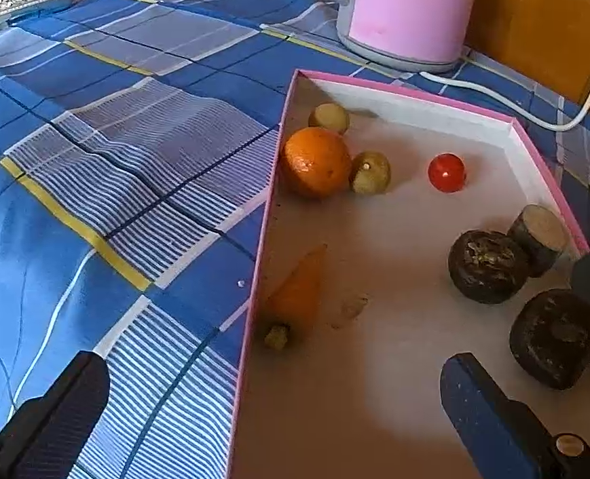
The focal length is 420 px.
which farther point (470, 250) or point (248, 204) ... point (248, 204)
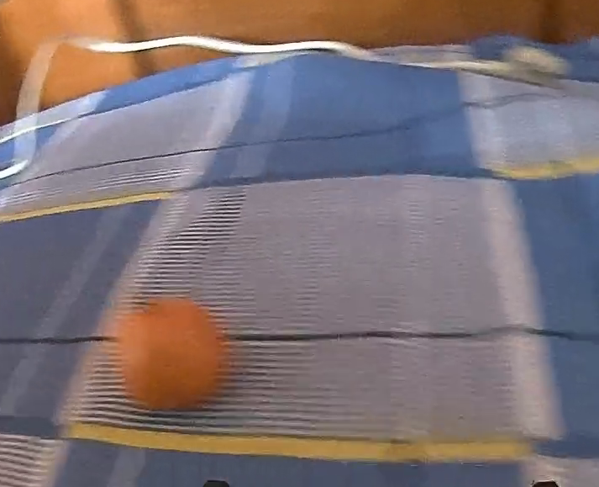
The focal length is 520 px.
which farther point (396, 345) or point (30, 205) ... point (30, 205)
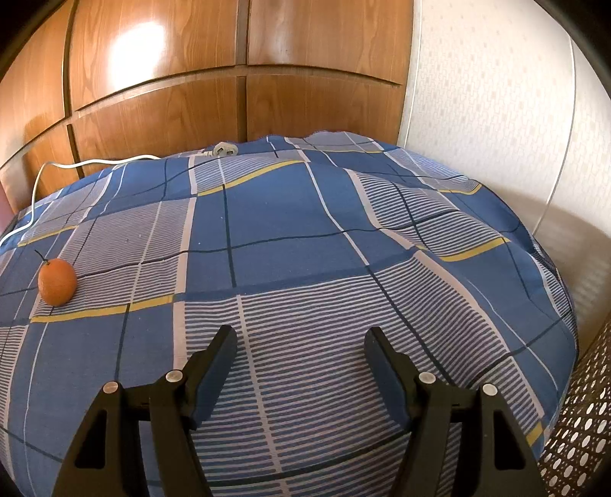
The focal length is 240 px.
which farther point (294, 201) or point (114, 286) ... point (294, 201)
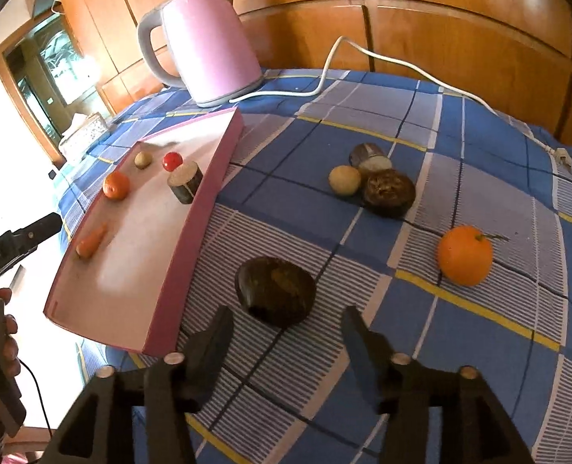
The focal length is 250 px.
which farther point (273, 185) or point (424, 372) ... point (273, 185)
